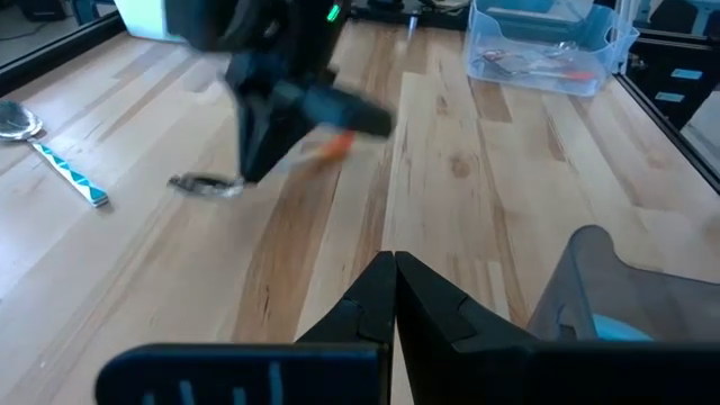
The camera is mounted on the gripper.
The distance between the lens and pixel x=533, y=208 is 12.2 in.
The camera sees pixel x=572, y=250 at a depth of 6.7 in.
Seen from the camera, pixel x=53, y=65 lies at a depth of 16.6 in.
Seen from the camera, pixel x=389, y=65 lies at a depth of 19.8 in.
The depth offset of pixel x=270, y=104 relative to pixel x=608, y=263 is 1.8 in.
Pixel x=478, y=143 sits 14.8 in from the camera.
